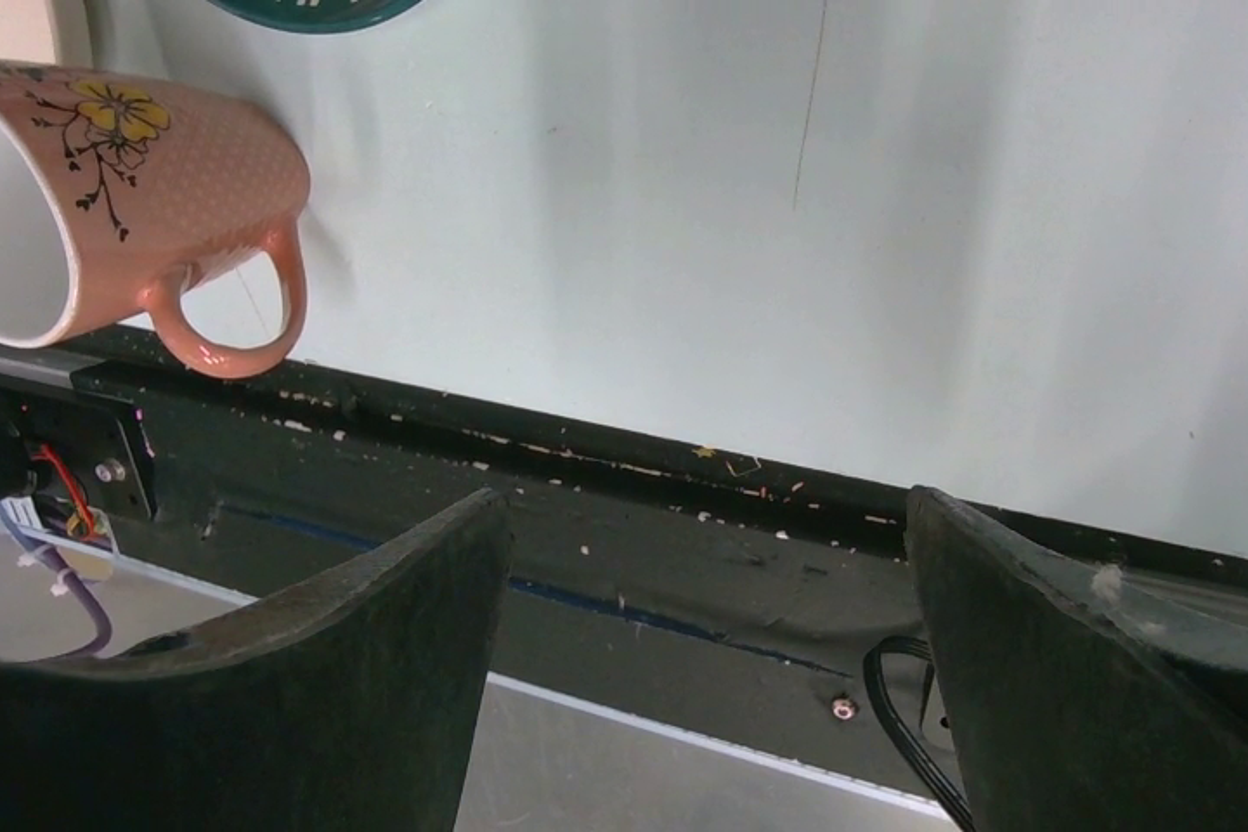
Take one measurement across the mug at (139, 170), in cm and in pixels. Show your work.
True span ≈ 8.0 cm
Endpoints: (118, 319), (152, 80)
Apparent span = sqrt((152 - 118)^2 + (319 - 80)^2) = 241 px
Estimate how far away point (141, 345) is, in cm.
39.1
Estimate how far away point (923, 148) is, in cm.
22.3
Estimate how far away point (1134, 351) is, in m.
0.23
